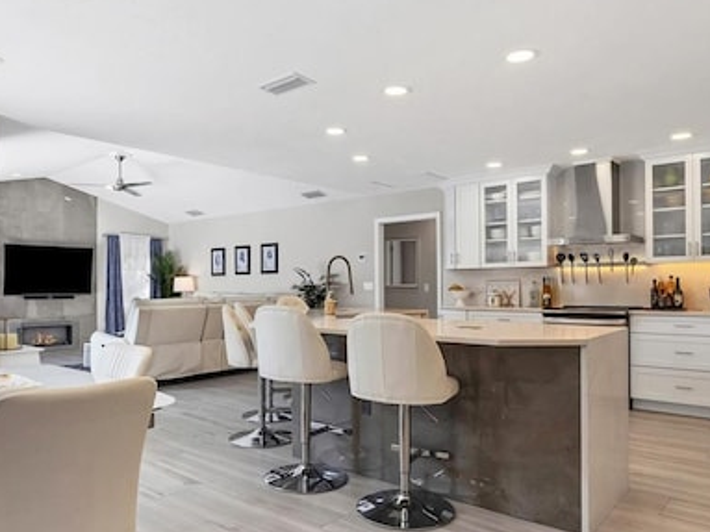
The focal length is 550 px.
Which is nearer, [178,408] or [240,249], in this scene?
[178,408]

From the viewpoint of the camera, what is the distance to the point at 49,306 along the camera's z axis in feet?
31.1

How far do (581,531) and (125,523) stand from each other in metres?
2.09

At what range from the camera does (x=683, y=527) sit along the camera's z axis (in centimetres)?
271

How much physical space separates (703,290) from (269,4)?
4.94 metres

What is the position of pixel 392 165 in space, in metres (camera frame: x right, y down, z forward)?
(0.38, -1.07, 5.96)

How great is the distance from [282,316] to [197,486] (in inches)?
44.8

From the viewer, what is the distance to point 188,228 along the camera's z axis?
1098cm

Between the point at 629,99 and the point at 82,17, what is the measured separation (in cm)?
341

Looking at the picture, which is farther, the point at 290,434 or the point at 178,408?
the point at 178,408

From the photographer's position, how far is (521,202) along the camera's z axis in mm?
6226

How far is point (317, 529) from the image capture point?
8.54 ft

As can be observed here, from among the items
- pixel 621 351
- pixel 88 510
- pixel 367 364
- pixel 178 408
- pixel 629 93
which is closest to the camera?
pixel 88 510

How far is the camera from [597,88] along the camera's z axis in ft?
12.0

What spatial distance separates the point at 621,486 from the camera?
10.2 ft

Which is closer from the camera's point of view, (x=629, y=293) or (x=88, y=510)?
(x=88, y=510)

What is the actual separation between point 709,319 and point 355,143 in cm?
342

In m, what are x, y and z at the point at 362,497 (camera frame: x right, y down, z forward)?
(0.03, 1.27, 2.98)

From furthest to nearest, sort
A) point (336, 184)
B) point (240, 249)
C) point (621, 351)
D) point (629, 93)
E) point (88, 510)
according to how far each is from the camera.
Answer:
point (240, 249) → point (336, 184) → point (629, 93) → point (621, 351) → point (88, 510)

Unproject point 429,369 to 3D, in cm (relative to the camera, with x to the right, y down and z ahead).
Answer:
(33, 48, 252)

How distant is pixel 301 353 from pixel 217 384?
363 cm

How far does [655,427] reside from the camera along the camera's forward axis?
15.3 ft

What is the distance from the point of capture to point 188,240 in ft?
36.0
